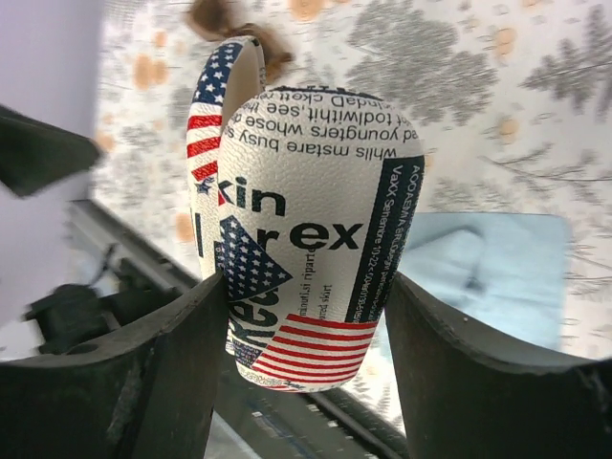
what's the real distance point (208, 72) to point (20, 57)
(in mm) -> My estimate is 642 millimeters.
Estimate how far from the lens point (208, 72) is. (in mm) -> About 109 millimeters.
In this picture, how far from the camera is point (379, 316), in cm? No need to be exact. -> The depth is 14 centimeters.
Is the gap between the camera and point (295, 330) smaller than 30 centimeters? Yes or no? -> Yes.
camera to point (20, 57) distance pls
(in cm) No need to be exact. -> Its depth is about 56 centimeters.
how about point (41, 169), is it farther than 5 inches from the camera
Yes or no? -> Yes.
